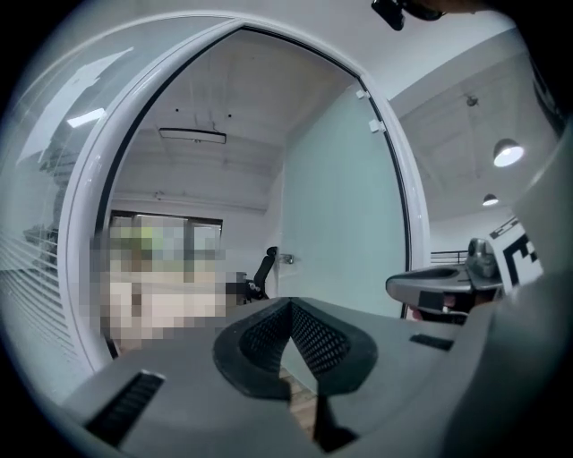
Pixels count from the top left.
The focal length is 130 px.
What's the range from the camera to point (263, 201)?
3.59 meters
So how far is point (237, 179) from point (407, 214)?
3.70 meters
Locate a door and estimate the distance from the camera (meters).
(345, 207), 0.71 meters
